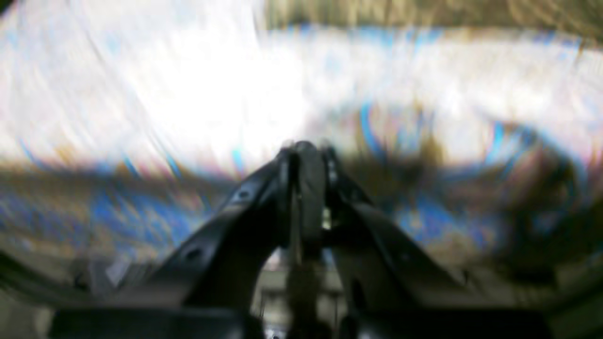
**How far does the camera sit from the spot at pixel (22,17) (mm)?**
256

